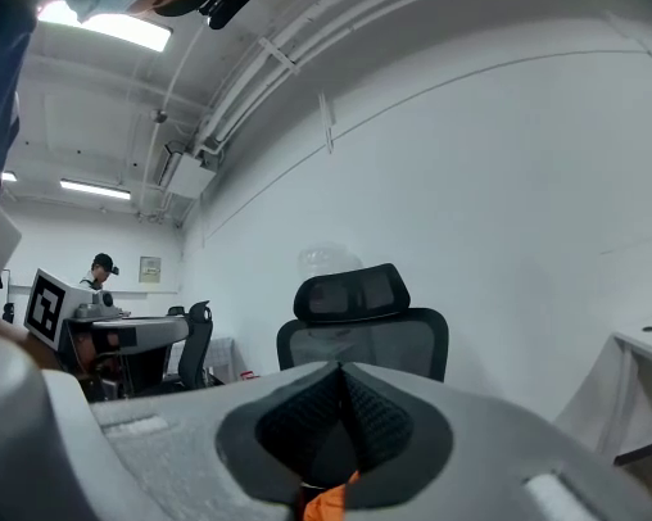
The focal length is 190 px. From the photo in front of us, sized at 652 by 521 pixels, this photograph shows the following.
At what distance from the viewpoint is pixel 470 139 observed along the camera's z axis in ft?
2.354

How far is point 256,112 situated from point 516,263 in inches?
122.05

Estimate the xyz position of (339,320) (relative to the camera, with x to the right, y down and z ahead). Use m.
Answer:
(0.042, 0.189, 0.593)

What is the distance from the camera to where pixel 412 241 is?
0.884 metres

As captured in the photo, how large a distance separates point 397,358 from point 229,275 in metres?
2.071

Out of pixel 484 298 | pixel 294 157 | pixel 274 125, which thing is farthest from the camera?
pixel 274 125

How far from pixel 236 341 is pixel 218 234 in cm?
140.7

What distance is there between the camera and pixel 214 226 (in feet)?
8.317

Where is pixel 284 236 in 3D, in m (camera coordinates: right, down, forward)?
(-0.327, -0.187, 1.505)

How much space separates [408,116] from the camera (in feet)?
3.050

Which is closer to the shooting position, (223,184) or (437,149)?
(437,149)

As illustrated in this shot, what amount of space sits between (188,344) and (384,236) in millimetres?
1729

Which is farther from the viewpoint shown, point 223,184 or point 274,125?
point 223,184

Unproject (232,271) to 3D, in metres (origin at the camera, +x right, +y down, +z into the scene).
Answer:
(-1.027, 0.114, 2.037)

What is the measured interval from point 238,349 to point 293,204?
158.7cm

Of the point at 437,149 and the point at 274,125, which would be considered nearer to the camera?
the point at 437,149

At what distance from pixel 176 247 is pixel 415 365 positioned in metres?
5.060

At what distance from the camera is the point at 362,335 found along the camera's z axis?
55.6cm

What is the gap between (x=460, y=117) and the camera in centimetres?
74.5

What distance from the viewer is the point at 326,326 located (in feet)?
1.980

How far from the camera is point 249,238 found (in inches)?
73.09

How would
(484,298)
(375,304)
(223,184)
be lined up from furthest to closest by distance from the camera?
1. (223,184)
2. (484,298)
3. (375,304)

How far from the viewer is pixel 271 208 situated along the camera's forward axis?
166.6 centimetres
